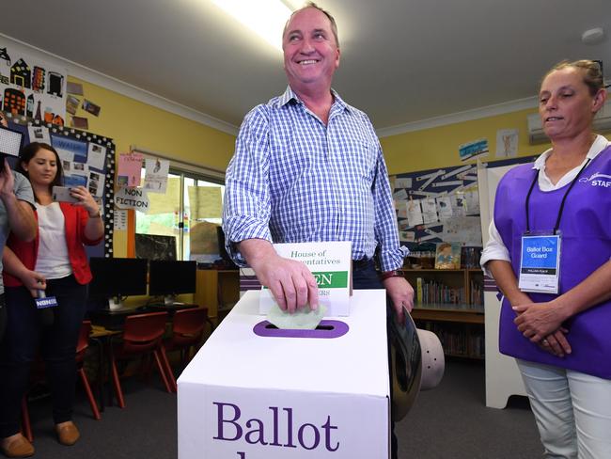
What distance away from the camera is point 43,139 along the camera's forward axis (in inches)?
137

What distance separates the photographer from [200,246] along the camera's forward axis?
492cm

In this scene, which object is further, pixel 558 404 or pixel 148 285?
pixel 148 285

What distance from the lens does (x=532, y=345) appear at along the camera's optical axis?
48.8 inches

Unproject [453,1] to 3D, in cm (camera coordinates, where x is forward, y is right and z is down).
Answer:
(286, 99, -153)

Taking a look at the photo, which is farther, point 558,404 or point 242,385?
point 558,404

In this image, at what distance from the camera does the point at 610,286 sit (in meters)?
1.08

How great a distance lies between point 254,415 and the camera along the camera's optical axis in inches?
23.1

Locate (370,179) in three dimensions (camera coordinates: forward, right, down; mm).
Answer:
(1189, 183, -141)

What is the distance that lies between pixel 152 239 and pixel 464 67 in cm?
343

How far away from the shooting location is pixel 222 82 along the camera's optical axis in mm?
4121

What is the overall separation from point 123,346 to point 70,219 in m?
1.17

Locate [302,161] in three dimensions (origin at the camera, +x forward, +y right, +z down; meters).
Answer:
(1.04, -0.01, -0.17)

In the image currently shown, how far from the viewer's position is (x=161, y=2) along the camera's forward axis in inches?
111

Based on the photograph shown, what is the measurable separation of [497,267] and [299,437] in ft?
3.48

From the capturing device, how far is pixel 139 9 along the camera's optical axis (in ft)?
9.53

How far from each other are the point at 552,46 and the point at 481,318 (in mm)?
2501

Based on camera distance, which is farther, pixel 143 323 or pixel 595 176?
pixel 143 323

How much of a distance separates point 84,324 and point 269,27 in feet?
8.14

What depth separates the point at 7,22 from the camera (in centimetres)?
303

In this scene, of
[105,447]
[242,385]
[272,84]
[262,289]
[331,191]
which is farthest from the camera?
[272,84]

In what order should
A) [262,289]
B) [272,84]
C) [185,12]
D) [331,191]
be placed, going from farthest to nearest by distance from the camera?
[272,84], [185,12], [331,191], [262,289]

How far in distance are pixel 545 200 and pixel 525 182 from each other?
0.11 meters
